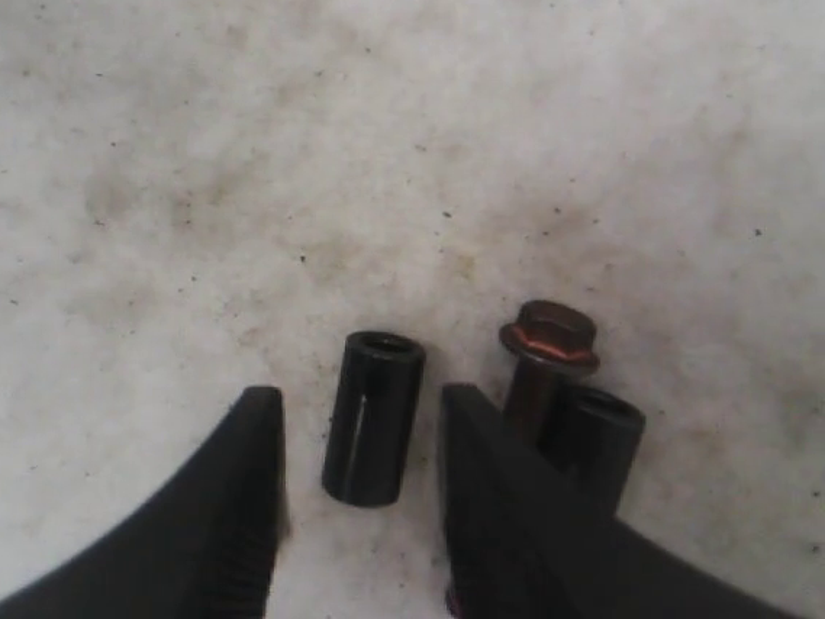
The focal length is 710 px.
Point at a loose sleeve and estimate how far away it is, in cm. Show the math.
Location: (374, 418)
Endpoints: (355, 504), (389, 332)
Span in pixels = sqrt((389 - 355)^2 + (504 - 332)^2) = 175 px
Real span: about 3.6 cm
Distance = focal length * real span / span in pixels = 710 * 3.6 / 175 = 14.6 cm
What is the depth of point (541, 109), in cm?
14.9
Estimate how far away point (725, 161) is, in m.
0.145
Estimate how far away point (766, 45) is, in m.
0.141
